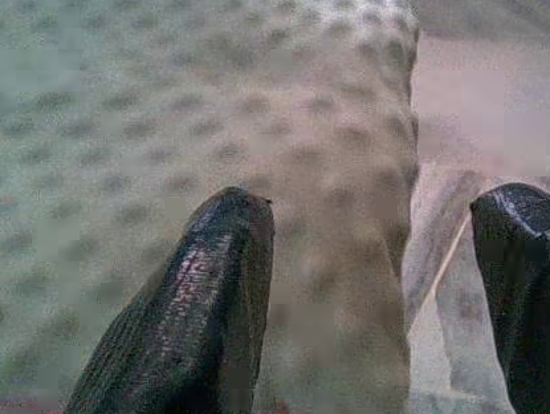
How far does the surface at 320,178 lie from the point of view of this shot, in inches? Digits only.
7

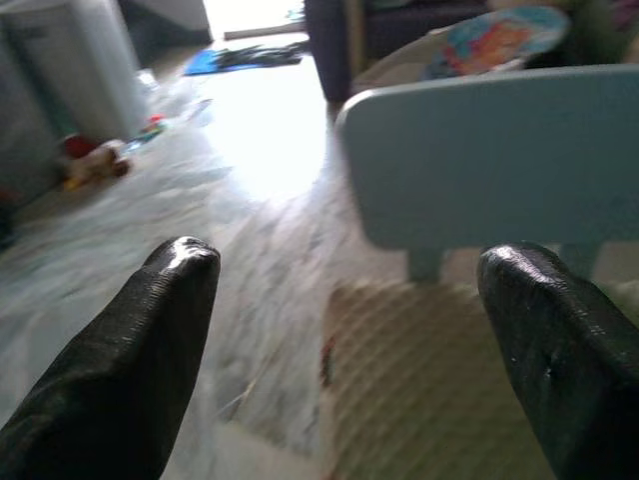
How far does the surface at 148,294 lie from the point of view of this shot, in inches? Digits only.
3

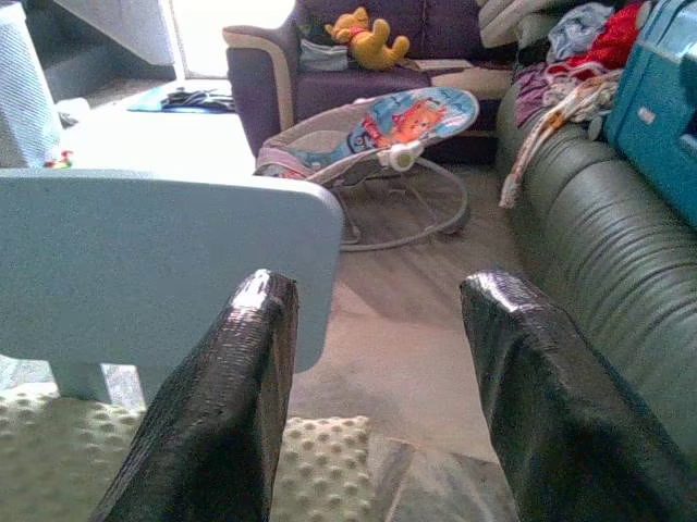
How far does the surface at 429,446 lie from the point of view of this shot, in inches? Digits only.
34

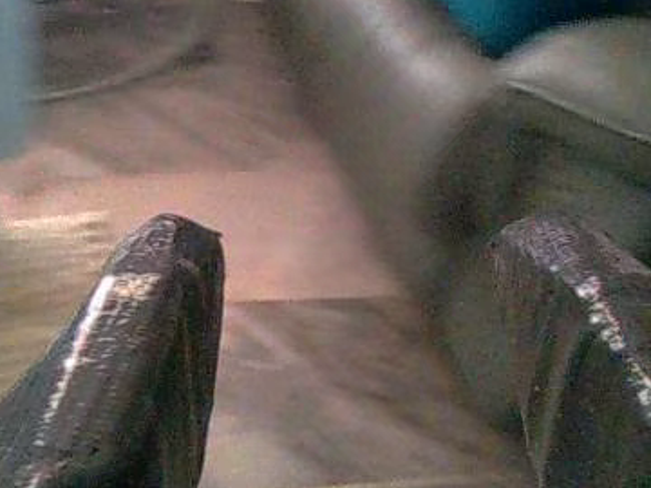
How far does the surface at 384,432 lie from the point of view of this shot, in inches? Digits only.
40

